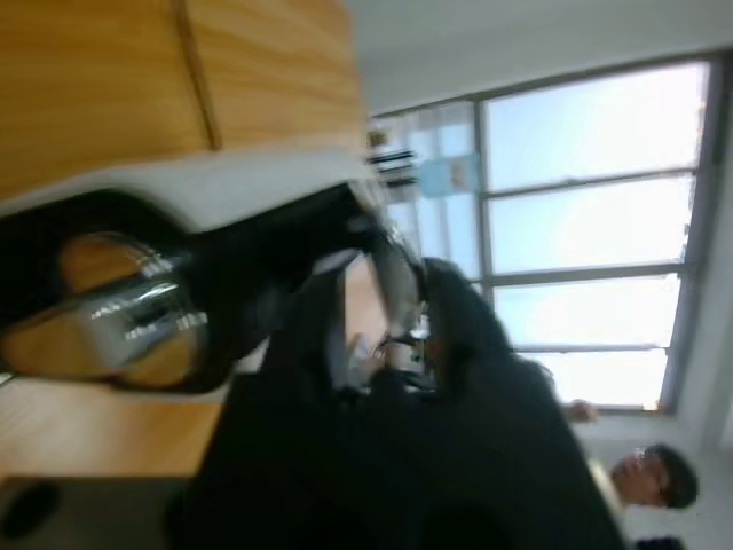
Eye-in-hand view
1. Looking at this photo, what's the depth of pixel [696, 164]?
203.6 cm.
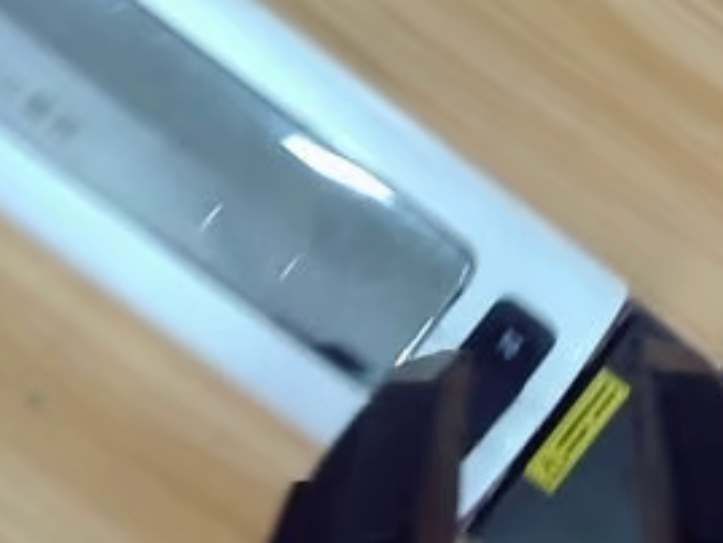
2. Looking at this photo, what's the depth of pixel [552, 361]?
21.2 cm.
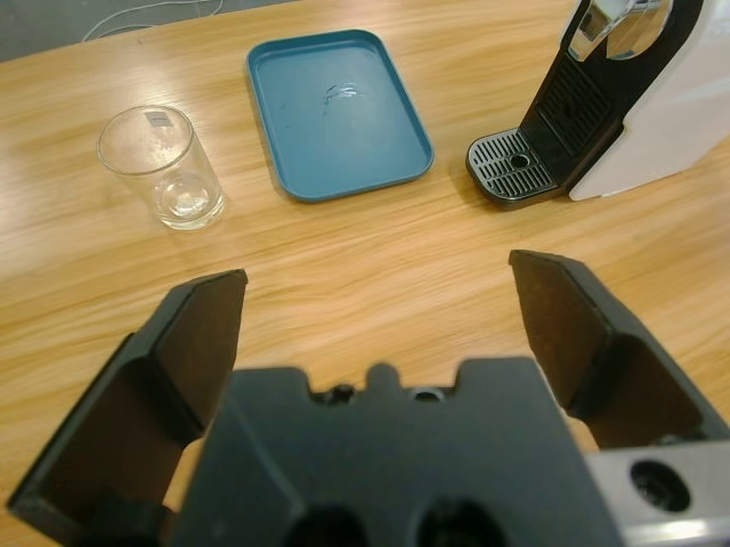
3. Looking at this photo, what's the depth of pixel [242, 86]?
39.6 cm.
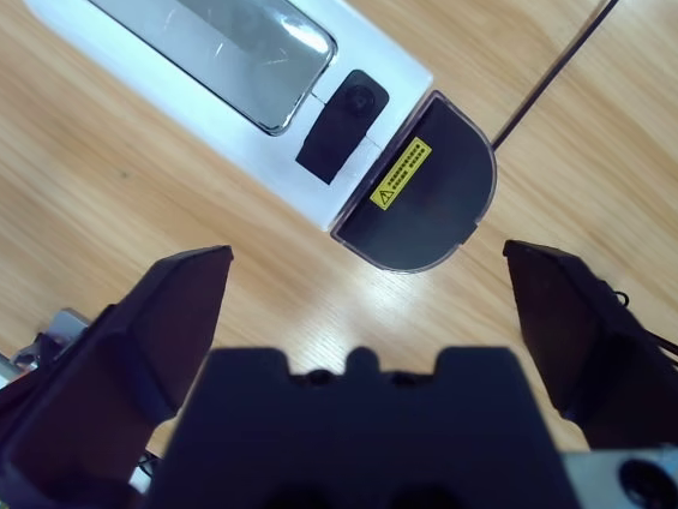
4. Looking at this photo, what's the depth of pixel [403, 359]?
41.0 cm.
